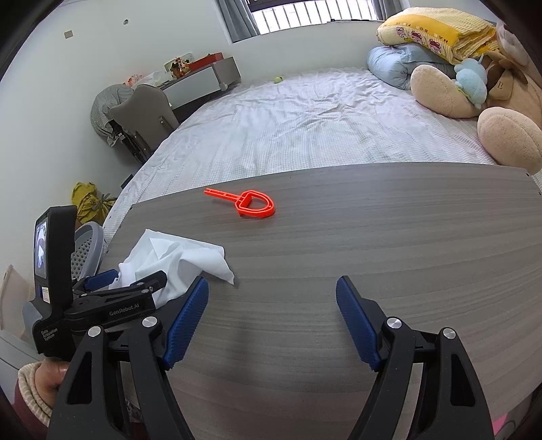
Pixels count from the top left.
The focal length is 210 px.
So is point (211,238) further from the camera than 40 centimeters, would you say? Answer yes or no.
no
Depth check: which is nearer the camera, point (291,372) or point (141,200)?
point (291,372)
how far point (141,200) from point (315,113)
roughly 63.7 centimeters
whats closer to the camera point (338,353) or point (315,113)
point (338,353)
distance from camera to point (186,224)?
roughly 26.6 centimeters
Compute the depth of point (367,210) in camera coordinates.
roughly 19.6 centimeters
